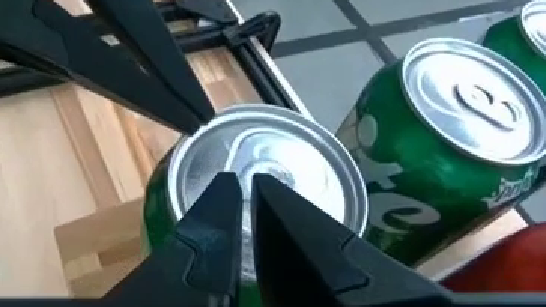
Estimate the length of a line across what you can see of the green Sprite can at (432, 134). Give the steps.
Real span ≈ 6.0 cm
Opposite edges: (388, 67), (487, 216)
Span in pixels = √((487 - 388)² + (216 - 67)²) = 179 px
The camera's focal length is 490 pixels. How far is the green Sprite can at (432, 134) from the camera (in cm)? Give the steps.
Depth = focal length · real span / span in pixels = 490 · 6.0 / 179 = 16.4 cm
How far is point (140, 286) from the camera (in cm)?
6.0
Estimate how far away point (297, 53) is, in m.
1.804
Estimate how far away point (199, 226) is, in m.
0.078
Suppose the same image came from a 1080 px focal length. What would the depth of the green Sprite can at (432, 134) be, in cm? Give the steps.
Depth = focal length · real span / span in pixels = 1080 · 6.0 / 179 = 36.2 cm
